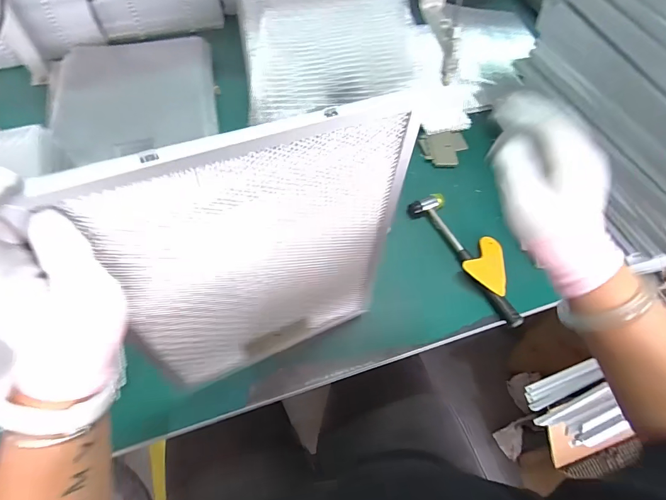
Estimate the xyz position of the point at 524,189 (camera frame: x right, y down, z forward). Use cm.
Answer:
(14.8, -4.7, 29.7)

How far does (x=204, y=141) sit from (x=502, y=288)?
497 millimetres

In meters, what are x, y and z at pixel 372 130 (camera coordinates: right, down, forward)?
(0.029, -0.086, 0.276)

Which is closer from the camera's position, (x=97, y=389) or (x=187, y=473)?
(x=97, y=389)

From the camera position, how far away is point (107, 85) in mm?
684

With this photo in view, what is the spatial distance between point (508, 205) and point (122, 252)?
11.65 inches

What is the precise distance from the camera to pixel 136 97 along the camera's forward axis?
683 mm

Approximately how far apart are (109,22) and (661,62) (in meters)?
0.942

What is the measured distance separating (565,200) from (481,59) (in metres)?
0.679

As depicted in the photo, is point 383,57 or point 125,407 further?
point 383,57

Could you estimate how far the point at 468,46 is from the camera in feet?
2.873

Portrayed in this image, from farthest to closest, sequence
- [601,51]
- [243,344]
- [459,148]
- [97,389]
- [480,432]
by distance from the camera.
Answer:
[480,432] > [459,148] > [601,51] > [243,344] > [97,389]

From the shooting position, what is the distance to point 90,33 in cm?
78.9

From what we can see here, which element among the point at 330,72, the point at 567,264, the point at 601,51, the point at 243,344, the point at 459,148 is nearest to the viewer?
the point at 567,264

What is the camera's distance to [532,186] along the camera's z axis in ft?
0.968

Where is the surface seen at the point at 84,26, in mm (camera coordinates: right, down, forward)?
(-502, -451, 776)

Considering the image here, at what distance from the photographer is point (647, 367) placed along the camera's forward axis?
32.6cm

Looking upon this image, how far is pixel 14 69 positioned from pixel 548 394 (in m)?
1.218

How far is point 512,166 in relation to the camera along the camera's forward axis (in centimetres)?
30.4

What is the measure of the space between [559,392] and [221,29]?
1.033 metres

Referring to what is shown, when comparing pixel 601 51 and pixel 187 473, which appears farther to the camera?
pixel 187 473

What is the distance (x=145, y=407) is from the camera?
477mm

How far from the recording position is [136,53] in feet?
2.418
